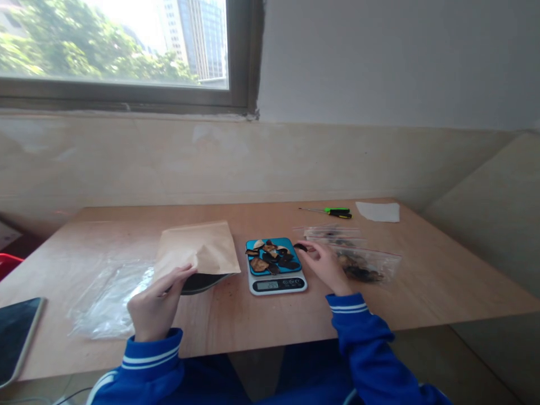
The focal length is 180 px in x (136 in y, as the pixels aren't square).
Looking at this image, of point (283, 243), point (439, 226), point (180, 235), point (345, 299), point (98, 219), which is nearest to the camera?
point (345, 299)

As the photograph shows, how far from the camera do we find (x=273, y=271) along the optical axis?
421mm

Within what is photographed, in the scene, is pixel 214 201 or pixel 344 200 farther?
pixel 344 200

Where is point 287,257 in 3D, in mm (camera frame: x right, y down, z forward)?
(43, 185, 457)

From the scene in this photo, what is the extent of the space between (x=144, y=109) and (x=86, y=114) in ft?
0.454

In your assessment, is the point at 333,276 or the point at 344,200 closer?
the point at 333,276

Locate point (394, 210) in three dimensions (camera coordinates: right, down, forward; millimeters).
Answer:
(474, 44, 726)

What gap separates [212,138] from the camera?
19.34 inches

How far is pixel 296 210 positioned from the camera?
68.5 cm

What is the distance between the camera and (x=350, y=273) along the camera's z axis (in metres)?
0.453

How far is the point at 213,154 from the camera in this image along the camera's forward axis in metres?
0.528

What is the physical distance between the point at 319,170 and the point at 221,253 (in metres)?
0.476

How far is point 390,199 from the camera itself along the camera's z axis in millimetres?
792

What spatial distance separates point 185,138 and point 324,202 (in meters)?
0.569

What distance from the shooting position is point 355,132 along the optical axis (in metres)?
0.556

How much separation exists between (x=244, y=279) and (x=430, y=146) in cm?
80.8

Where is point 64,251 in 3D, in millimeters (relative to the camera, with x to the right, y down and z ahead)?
(-535, 170, 429)

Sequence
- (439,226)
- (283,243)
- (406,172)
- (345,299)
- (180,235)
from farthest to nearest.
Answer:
1. (439,226)
2. (406,172)
3. (283,243)
4. (180,235)
5. (345,299)

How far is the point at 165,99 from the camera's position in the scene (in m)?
0.408

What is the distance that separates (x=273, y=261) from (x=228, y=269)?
0.131m

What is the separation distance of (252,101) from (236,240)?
49.8cm

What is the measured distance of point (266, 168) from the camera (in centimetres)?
59.8

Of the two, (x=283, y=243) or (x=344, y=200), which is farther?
(x=344, y=200)
